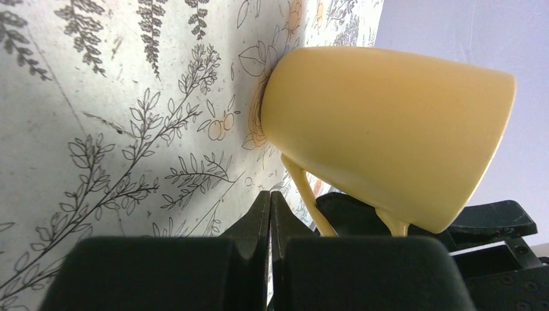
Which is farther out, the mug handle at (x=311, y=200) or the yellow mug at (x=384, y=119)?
The mug handle
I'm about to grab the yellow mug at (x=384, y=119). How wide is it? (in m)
0.103 metres
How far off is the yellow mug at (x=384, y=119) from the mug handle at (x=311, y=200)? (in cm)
7.2 centimetres
